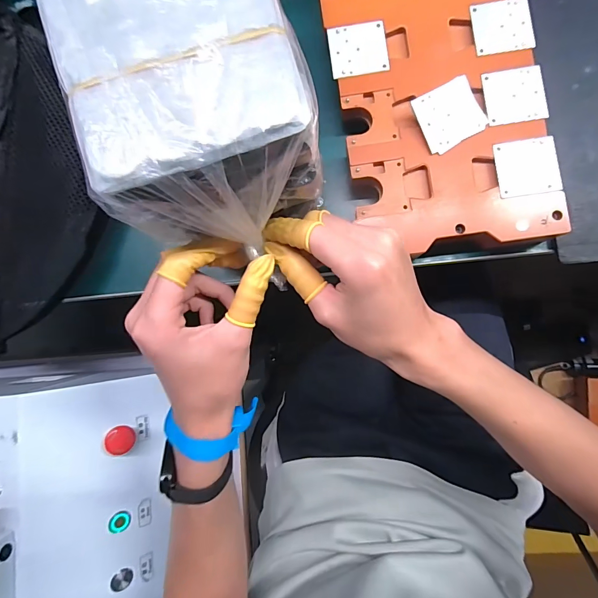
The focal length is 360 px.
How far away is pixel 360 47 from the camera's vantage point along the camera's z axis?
0.29 meters

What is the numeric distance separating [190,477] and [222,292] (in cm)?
14.2

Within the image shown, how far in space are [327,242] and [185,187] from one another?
0.08m

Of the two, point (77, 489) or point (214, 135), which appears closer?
point (214, 135)

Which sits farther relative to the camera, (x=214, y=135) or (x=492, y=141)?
(x=492, y=141)

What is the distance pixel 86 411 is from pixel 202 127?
1.199 ft

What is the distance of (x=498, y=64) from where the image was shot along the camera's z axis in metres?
0.28

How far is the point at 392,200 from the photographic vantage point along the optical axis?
28.7 cm

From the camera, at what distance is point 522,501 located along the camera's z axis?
0.42 metres

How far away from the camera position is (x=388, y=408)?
1.480 feet

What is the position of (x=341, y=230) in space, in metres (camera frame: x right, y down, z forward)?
(0.026, -0.042, 0.217)

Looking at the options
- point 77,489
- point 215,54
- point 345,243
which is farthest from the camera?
point 77,489

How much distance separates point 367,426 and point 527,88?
38.7 centimetres

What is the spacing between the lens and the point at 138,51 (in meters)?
0.16

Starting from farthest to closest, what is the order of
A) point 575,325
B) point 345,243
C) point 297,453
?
point 575,325 → point 297,453 → point 345,243

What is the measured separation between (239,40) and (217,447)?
249 mm

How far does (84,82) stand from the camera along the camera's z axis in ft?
0.53

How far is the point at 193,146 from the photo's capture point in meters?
0.16

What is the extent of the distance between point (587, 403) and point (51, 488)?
36.03 inches

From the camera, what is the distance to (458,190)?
28.0 cm

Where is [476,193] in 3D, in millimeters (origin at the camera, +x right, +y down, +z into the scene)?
(144, -85, 279)

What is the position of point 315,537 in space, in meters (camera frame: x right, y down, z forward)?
(0.019, 0.254, 0.388)
